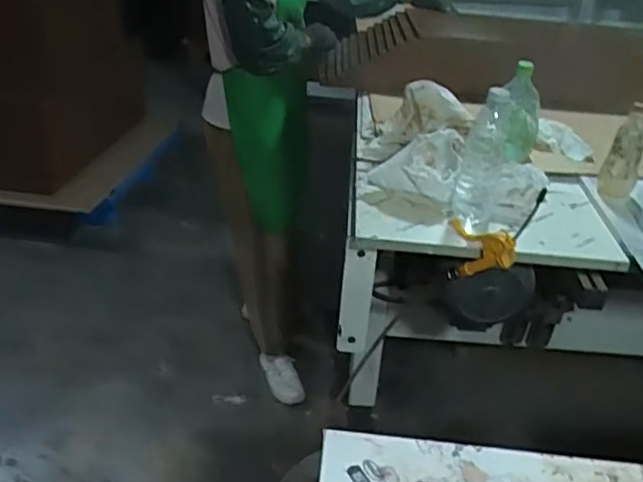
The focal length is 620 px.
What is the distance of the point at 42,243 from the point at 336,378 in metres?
1.226

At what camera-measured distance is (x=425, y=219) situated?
105.1cm

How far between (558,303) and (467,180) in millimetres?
564

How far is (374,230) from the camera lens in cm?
97.5

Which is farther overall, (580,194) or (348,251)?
(580,194)

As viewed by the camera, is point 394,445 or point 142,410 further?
point 142,410

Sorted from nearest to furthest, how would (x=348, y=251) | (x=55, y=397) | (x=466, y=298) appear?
(x=348, y=251), (x=466, y=298), (x=55, y=397)

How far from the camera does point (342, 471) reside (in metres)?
0.606

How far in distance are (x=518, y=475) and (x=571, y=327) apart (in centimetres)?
105.3

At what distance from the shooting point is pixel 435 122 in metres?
1.218

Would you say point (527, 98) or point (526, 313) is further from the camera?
point (526, 313)

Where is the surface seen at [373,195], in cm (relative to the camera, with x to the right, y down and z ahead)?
(9.1, -7.9, 109.2)

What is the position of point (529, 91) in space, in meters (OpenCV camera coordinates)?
(0.411, -0.296, 1.223)

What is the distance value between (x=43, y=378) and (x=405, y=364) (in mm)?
1053

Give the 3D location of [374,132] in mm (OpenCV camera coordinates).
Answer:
(114, -231, 1321)

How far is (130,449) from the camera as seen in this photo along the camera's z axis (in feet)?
5.286

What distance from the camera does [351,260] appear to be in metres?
1.007

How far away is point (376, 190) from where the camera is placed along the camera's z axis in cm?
109.6

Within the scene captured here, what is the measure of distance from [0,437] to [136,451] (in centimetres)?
35.9

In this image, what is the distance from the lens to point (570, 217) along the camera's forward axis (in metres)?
1.071

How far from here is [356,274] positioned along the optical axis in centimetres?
102.9

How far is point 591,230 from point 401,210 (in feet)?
1.047

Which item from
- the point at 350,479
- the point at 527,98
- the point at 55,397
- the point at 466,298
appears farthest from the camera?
the point at 55,397
